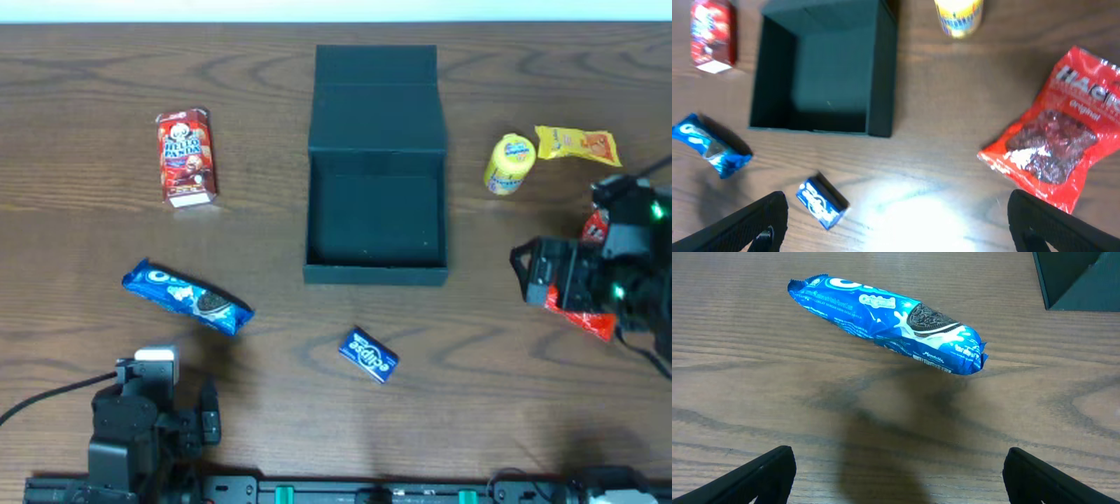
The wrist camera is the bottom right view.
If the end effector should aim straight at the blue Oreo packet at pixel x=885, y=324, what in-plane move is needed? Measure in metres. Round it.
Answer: Left by 0.01 meters and up by 0.03 meters
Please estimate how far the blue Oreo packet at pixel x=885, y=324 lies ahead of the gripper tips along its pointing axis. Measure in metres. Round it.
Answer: Approximately 0.12 meters
